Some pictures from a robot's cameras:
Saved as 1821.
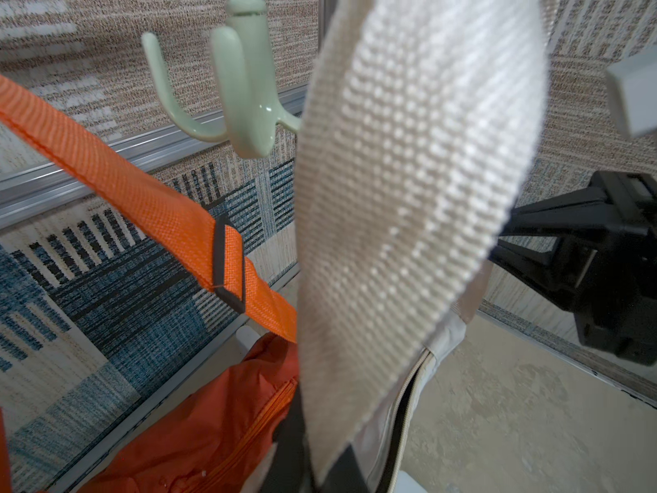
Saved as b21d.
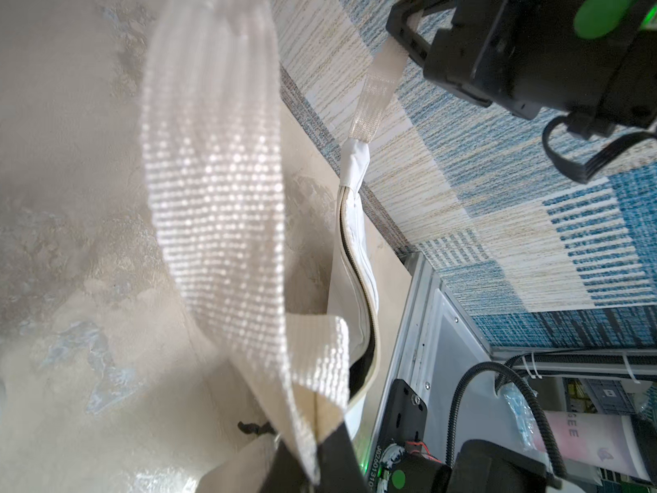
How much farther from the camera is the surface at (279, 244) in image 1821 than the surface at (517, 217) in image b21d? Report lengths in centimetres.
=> 23.4 cm
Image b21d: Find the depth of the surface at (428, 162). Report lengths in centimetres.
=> approx. 39.5 cm
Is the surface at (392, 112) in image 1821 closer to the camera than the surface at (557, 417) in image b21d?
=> yes
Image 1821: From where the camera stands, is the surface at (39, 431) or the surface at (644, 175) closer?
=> the surface at (644, 175)
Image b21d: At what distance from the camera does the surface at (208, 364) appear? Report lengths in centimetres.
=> approx. 21.9 cm
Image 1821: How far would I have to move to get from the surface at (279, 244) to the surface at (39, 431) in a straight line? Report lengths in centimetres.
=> approx. 44.4 cm
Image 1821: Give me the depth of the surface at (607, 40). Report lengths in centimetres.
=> approx. 35.0 cm
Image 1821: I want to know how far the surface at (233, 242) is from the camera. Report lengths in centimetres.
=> approx. 14.1 cm
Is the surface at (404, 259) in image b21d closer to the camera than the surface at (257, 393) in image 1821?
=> no
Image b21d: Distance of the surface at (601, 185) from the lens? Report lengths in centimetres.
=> approx. 32.5 cm
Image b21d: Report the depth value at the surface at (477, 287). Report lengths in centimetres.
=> approx. 50.4 cm
